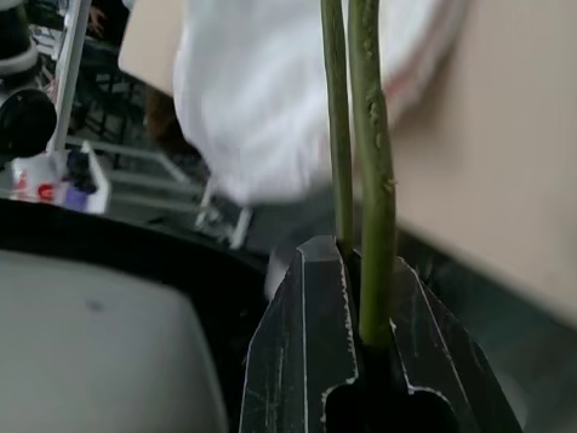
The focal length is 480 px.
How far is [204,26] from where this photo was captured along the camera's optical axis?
36.9cm

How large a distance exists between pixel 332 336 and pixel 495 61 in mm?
160

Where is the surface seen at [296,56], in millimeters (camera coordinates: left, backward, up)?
(-5, -283, 94)

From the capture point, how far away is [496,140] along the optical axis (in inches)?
6.95

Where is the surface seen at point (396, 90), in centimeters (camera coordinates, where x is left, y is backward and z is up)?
(-4.5, -19.7, 5.2)

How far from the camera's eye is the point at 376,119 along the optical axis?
57 mm

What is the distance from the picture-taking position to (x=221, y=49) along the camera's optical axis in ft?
1.203

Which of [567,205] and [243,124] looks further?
[243,124]

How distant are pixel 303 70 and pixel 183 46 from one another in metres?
0.163

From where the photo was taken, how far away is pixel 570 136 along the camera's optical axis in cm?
15.5

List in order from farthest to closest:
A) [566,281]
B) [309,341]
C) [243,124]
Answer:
[243,124], [566,281], [309,341]

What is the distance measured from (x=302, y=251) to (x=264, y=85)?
25.0 centimetres

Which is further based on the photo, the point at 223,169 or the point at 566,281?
the point at 223,169

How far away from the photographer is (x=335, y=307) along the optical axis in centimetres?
6.5

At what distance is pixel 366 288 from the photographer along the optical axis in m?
0.061

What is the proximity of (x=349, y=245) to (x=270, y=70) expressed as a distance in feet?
0.807

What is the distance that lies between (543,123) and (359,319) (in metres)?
0.136

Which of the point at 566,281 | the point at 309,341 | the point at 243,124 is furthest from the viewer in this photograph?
the point at 243,124

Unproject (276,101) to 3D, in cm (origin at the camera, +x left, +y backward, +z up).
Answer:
(0.7, -29.7, 7.1)

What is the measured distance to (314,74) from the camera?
26.4cm

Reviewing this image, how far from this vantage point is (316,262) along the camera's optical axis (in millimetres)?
75
